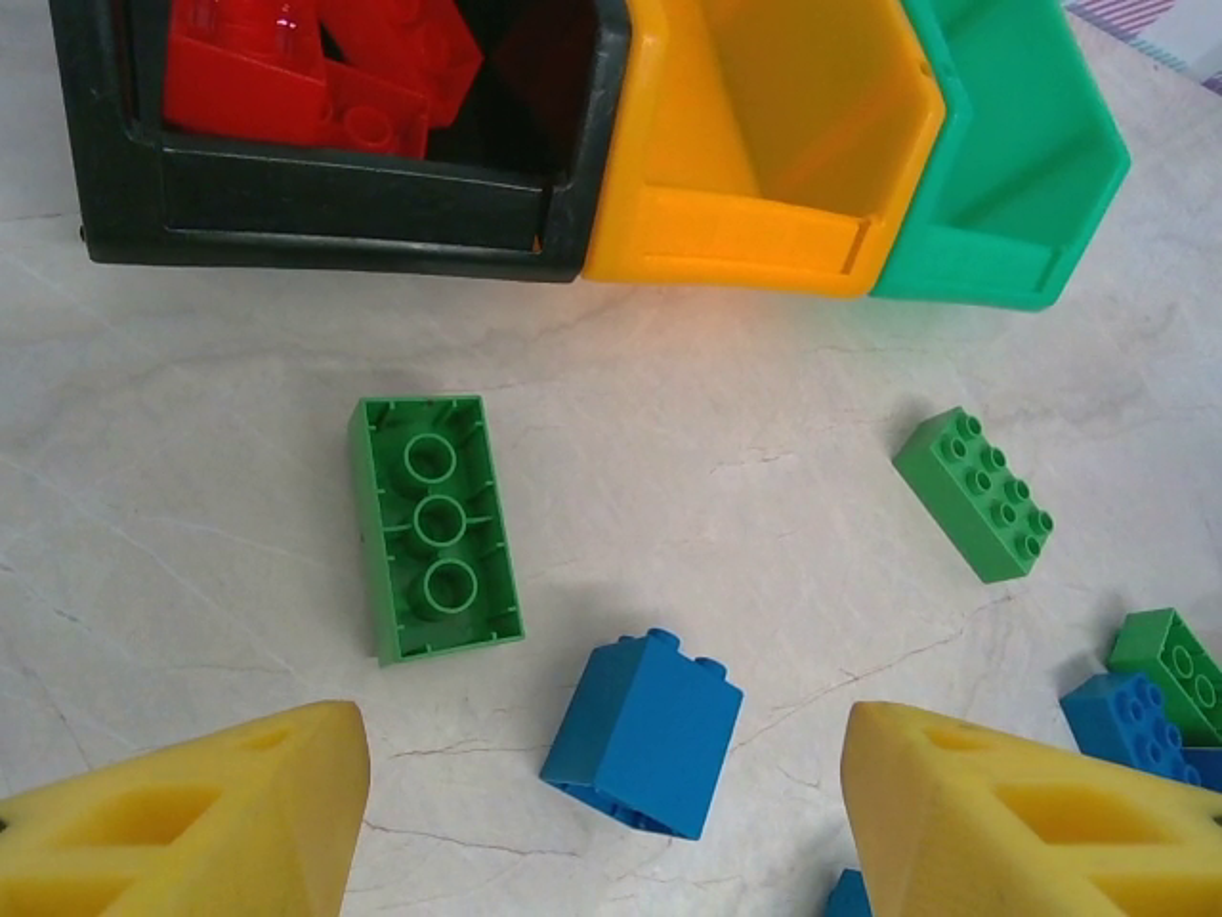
Query: Suppose you tipped the photo onto its side so its top edge faced right. Which of the small green studded plastic brick at (986,511) or the blue brick at (642,740) would sit nearer the left edge?
Result: the blue brick
Query: Interpolating halfway from the blue brick at (642,740) toward the small green studded plastic brick at (986,511), is the new point to the left or right of where you started?
Result: right
Query: Suppose a depth sensor's output is colored so far things are bright and near things are dark. Which of the small green studded plastic brick at (986,511) or the blue brick at (642,740) shows up darker?
Result: the blue brick
